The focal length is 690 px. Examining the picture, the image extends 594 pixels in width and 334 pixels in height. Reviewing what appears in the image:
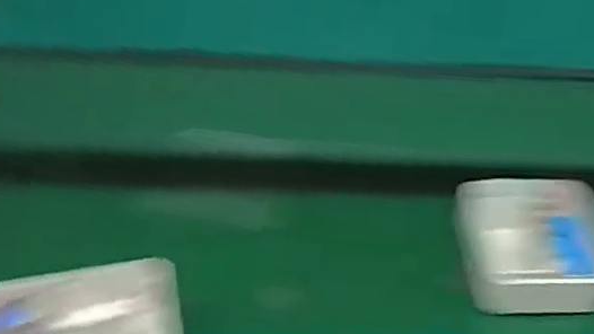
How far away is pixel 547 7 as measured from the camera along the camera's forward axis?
1458 mm

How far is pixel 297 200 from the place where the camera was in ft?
2.218

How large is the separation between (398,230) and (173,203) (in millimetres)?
216

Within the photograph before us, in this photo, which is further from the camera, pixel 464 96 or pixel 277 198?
pixel 464 96

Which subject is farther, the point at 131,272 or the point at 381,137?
the point at 381,137

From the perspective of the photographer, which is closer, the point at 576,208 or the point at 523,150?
the point at 576,208

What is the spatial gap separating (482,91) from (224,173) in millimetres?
423

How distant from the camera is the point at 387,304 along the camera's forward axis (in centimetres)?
66.0

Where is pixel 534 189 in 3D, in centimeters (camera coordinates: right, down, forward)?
(21.4, 1.9, 60.1)

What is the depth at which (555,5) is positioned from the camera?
1.445m

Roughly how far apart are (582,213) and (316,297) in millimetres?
261

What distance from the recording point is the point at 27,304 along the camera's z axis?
18.84 inches

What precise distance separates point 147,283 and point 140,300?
0.043 feet

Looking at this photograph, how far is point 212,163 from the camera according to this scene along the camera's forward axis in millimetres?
667

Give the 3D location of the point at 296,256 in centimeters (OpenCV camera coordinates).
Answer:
(0.0, 8.8, 67.2)

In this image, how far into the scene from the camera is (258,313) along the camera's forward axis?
657 mm

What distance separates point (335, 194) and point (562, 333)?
0.822 ft

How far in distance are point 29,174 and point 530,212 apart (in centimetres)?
43.9

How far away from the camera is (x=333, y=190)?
67.8cm

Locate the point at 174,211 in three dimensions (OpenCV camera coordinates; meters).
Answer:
(-0.114, 0.043, 0.658)

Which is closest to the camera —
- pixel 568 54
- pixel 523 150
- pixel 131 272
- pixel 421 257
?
pixel 131 272

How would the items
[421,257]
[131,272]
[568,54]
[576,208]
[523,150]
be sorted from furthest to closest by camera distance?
[568,54], [523,150], [421,257], [576,208], [131,272]

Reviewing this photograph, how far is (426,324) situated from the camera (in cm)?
64.7
